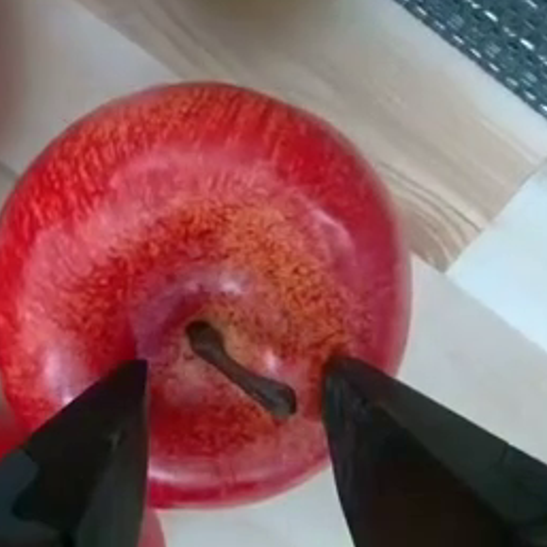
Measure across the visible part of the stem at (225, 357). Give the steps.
True size: about 2.2 cm
Edge pixels: (188, 327), (295, 412)
Size in the image = sqrt((295 - 188)^2 + (412 - 327)^2) = 137 px
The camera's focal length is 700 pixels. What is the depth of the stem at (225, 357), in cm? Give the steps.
Depth = focal length * true size / size in the image = 700 * 2.2 / 137 = 11.2 cm
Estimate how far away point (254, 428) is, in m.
0.112
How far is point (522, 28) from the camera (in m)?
0.155
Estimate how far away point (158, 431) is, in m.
0.113
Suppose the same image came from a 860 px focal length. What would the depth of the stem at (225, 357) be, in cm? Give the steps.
Depth = focal length * true size / size in the image = 860 * 2.2 / 137 = 13.8 cm
